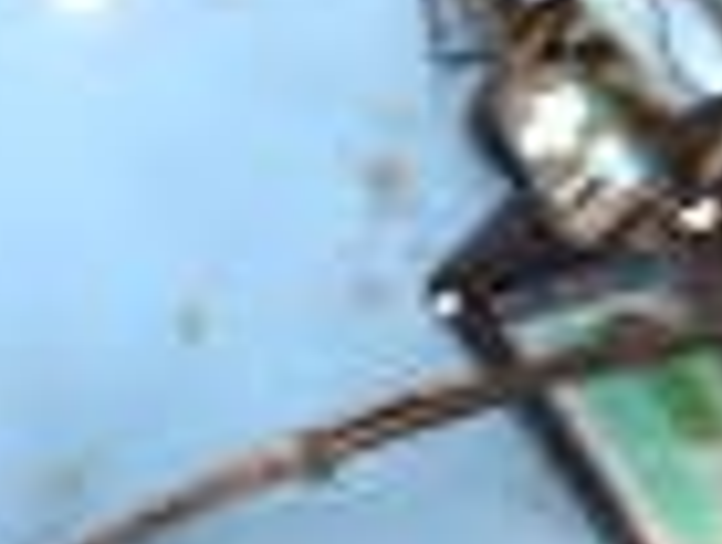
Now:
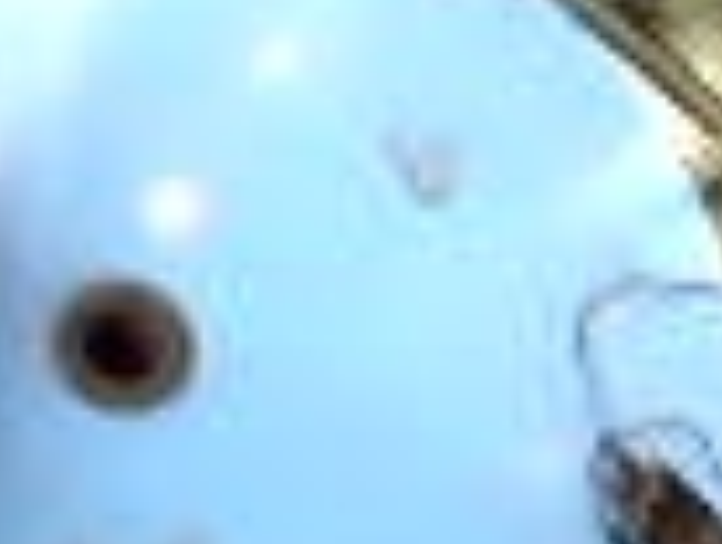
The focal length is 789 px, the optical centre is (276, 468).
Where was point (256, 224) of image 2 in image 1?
out of view
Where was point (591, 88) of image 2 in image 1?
out of view
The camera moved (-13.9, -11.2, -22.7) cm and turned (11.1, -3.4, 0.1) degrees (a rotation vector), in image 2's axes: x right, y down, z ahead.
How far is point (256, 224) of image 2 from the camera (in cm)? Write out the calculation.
In image 1: out of view, so can't triangulate
Estimated depth: about 44.1 cm
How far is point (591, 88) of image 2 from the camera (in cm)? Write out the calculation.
In image 1: out of view, so can't triangulate
Estimated depth: about 58.7 cm
